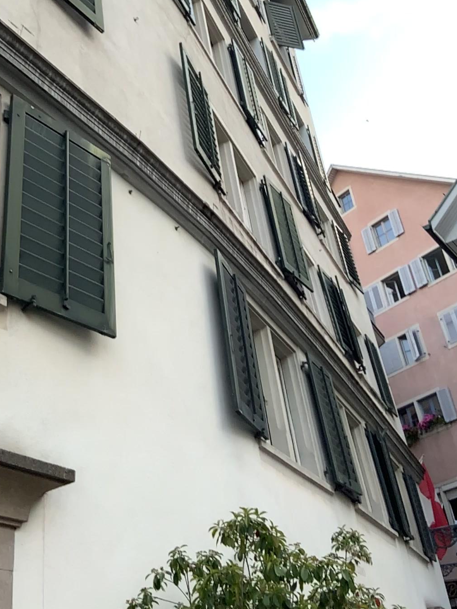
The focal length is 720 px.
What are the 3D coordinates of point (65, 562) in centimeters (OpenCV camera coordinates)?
(-73, 115, 328)

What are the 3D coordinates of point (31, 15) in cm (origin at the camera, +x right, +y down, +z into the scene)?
(-132, -193, 474)

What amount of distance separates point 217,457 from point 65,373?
1603 millimetres

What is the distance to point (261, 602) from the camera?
3.12 meters

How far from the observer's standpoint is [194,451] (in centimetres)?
468

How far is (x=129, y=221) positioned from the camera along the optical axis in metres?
4.84

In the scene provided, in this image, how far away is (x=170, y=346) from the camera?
189 inches

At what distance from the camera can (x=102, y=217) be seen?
4.44 metres

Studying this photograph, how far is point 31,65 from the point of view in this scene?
14.2 ft

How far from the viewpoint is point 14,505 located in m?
3.06

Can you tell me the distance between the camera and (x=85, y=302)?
394 centimetres

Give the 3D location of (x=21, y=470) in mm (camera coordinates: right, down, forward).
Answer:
(-875, 703, 3085)

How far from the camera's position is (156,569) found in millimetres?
3792
